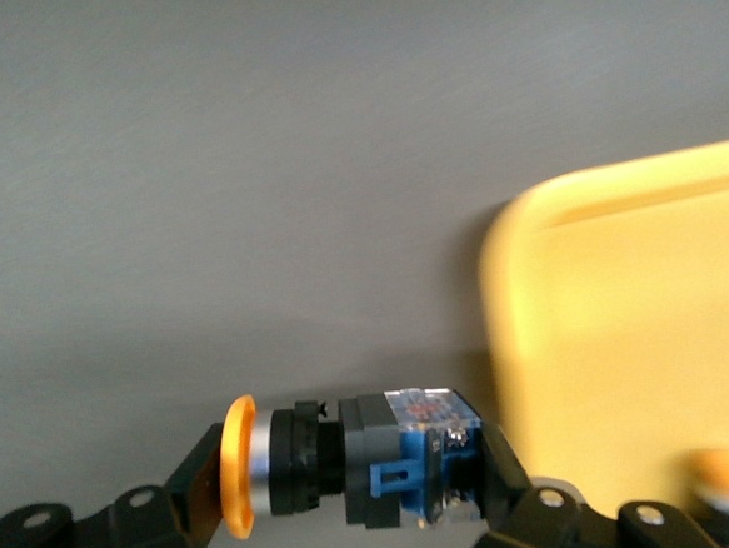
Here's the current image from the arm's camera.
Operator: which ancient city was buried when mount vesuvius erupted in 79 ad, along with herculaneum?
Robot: pompeii
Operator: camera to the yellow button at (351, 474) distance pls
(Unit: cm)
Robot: 13.3 centimetres.
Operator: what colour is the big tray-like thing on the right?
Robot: yellow
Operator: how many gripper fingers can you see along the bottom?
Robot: there are two gripper fingers.
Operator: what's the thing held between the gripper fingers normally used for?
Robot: it's a push-button switch, used to turn a machine or circuit on or off.
